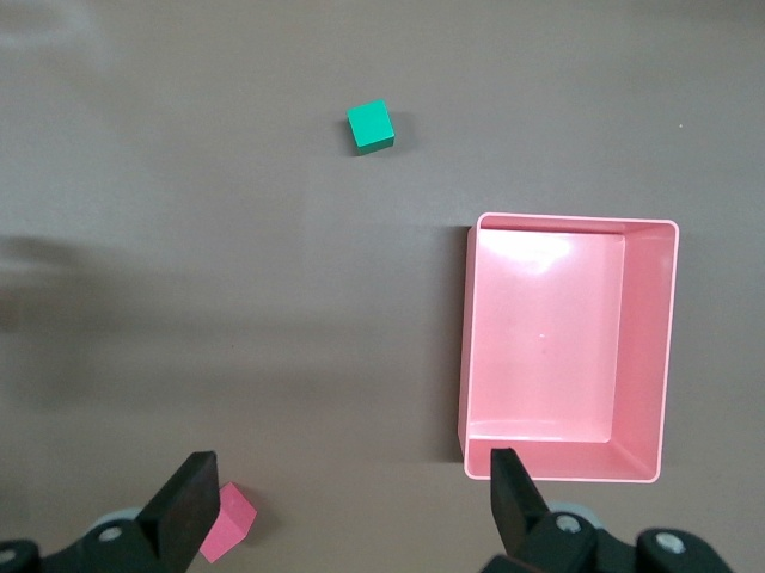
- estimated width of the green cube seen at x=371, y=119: 4.8 cm
